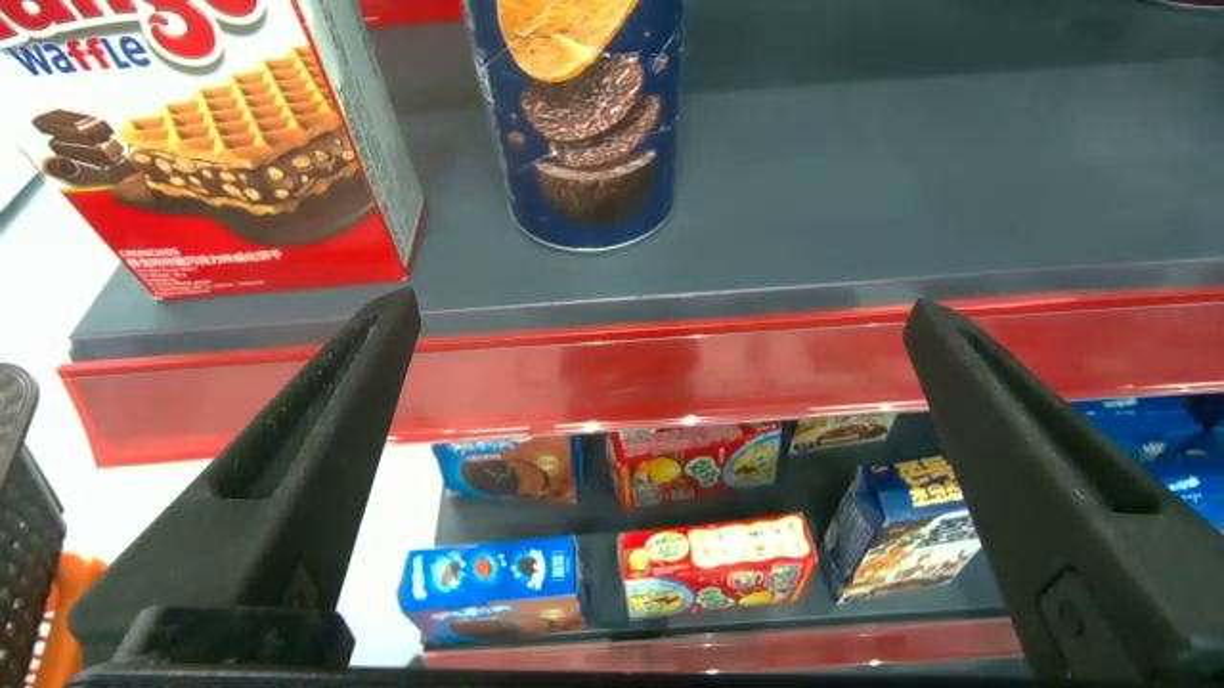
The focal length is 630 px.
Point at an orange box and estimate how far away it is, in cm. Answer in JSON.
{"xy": [729, 564], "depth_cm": 47.1}
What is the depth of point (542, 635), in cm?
52.2
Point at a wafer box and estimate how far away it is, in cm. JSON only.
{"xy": [201, 117], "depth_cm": 18.3}
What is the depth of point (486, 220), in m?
0.251
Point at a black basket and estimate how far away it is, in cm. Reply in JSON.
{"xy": [31, 513], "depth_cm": 29.4}
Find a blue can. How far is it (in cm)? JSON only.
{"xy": [576, 56], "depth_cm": 18.3}
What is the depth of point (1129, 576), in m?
0.070
